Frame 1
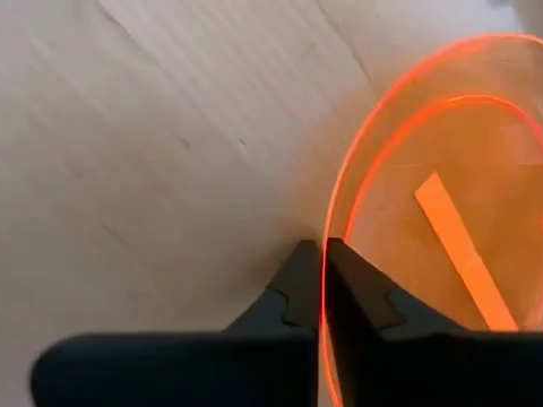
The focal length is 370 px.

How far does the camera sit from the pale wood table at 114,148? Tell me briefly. 0.087 metres or so.
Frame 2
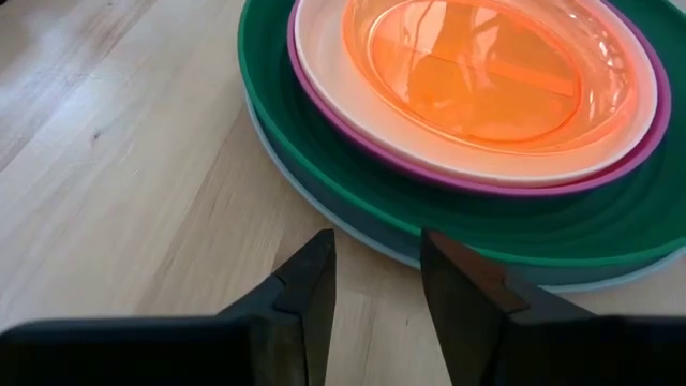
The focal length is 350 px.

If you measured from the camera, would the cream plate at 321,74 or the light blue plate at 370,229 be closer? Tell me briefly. That's the light blue plate.
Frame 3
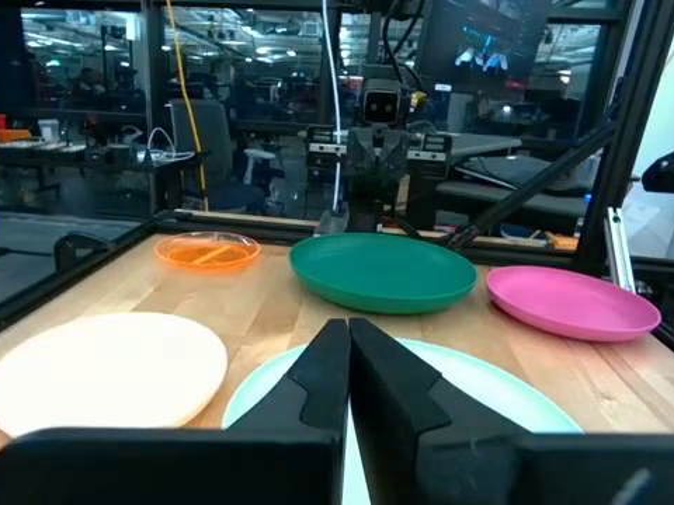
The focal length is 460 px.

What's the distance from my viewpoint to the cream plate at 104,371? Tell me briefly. Close to 0.392 metres.
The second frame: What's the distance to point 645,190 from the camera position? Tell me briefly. Maybe 0.163 metres.
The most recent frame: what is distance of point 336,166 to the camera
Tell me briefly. I'd estimate 0.616 metres.
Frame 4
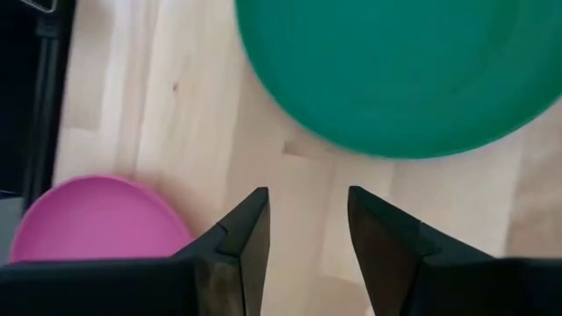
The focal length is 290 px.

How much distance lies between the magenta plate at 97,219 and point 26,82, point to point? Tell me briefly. roughly 0.156 metres
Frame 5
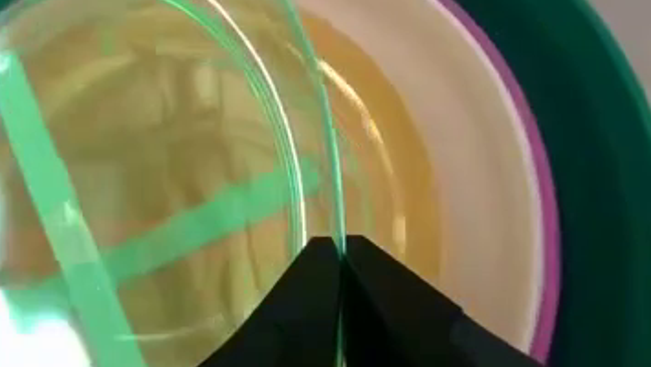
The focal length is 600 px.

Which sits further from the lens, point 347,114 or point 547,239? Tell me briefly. Point 347,114 is deeper.
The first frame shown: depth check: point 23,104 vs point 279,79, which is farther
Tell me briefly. point 279,79
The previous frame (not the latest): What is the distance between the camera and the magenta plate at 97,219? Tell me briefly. Around 0.271 metres.
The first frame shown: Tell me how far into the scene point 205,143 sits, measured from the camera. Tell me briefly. 0.096 metres, roughly.
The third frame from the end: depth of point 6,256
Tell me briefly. I'd estimate 2.802 metres.
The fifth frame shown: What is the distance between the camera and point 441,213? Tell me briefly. It's about 0.154 metres away.
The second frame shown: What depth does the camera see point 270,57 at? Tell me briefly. 0.181 metres from the camera.
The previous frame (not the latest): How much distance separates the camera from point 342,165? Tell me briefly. It's 0.236 metres away.
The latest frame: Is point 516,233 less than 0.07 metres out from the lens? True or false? False.
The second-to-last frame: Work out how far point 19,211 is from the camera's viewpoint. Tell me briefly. That's 0.290 metres.
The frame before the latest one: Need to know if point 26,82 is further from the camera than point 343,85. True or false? True.
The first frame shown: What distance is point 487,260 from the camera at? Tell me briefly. It's 0.145 metres away.
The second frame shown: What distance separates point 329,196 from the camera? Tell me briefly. 0.134 metres.
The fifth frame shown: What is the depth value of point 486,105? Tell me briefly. Close to 0.156 metres.
